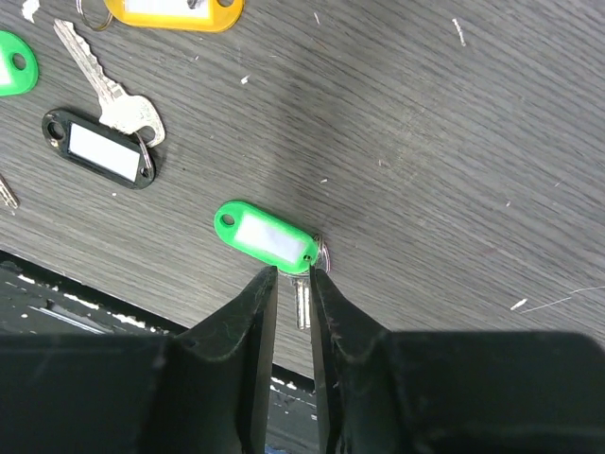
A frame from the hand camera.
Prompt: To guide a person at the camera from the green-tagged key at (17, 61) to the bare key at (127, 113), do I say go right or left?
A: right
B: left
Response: A

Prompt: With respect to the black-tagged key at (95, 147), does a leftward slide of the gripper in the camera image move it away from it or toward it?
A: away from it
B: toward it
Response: B

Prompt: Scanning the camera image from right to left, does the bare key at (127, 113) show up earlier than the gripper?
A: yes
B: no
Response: B

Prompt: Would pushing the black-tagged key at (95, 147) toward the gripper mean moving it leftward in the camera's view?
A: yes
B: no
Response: B

